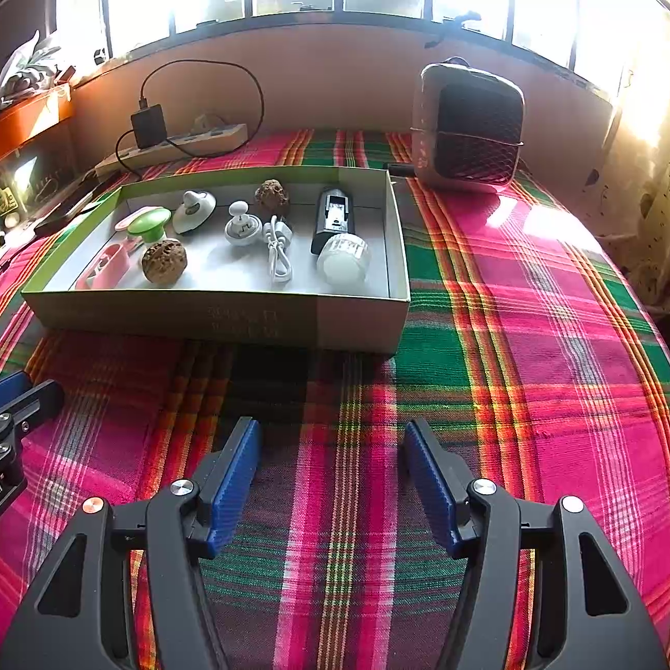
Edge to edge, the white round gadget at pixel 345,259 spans 26 mm.
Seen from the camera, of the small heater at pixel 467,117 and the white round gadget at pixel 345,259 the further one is the small heater.
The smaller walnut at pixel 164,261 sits 167 mm from the camera.
